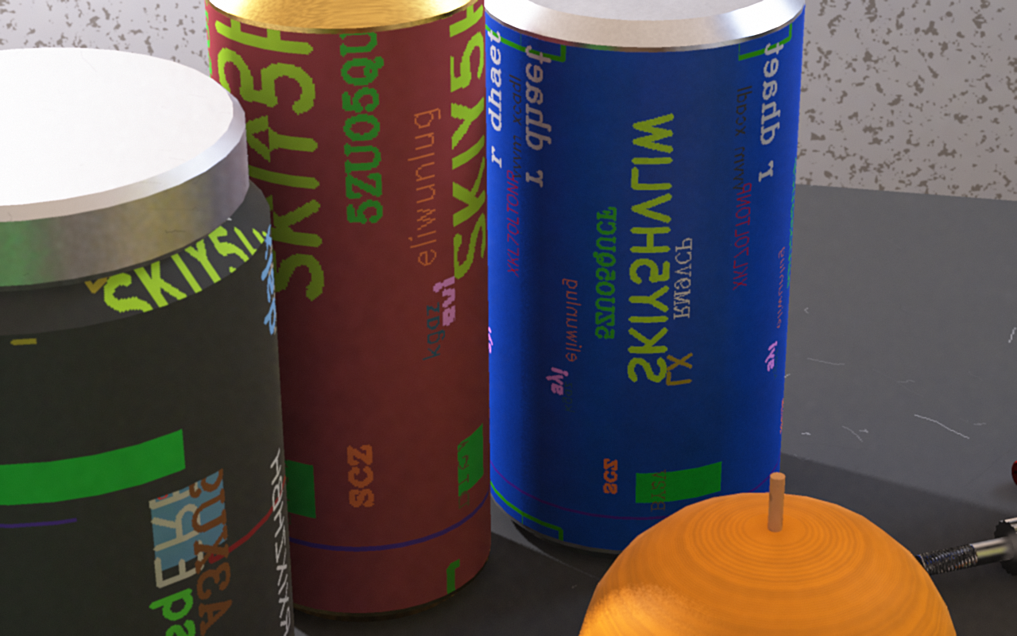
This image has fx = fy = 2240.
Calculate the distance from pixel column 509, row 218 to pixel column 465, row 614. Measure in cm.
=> 8.3
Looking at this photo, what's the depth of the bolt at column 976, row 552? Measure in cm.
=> 47.2
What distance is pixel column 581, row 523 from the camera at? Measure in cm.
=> 47.8
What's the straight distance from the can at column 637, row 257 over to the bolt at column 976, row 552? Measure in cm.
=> 9.8
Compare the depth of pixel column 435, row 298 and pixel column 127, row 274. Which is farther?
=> pixel column 435, row 298
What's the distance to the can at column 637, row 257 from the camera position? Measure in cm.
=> 44.7
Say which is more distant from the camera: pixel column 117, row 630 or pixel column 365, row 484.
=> pixel column 365, row 484
